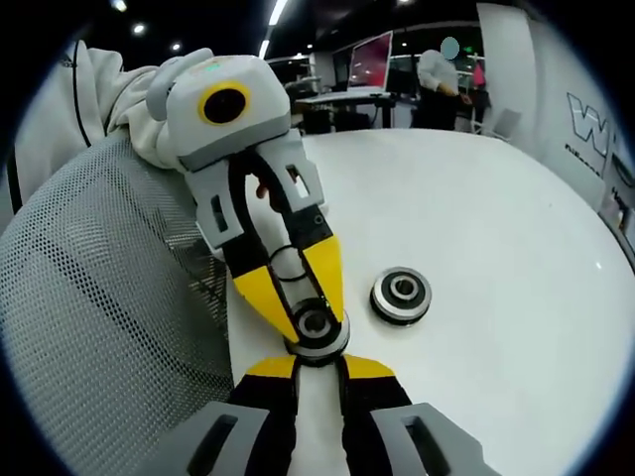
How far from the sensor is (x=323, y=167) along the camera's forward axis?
332mm

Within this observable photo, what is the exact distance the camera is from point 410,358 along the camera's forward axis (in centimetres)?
11.5

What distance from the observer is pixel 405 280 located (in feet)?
0.441

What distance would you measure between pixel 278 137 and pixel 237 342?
0.148m

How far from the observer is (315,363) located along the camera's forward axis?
0.114 meters

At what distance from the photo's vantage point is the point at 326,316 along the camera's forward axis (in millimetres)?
122

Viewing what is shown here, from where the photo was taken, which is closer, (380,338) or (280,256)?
(380,338)

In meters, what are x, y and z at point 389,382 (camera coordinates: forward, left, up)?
(0.070, -0.028, -0.053)

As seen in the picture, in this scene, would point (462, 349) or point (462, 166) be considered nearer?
point (462, 349)

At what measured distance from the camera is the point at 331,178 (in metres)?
0.297

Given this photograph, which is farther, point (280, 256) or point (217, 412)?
point (280, 256)

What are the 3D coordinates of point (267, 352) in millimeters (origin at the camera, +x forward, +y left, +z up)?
(128, 36, -69)

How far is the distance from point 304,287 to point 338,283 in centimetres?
5.5

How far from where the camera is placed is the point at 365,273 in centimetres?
16.9

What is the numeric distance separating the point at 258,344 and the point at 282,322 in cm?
4.3

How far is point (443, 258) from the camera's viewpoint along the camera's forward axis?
6.73 inches

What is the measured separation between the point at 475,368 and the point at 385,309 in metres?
0.084

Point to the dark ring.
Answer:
(377,300)
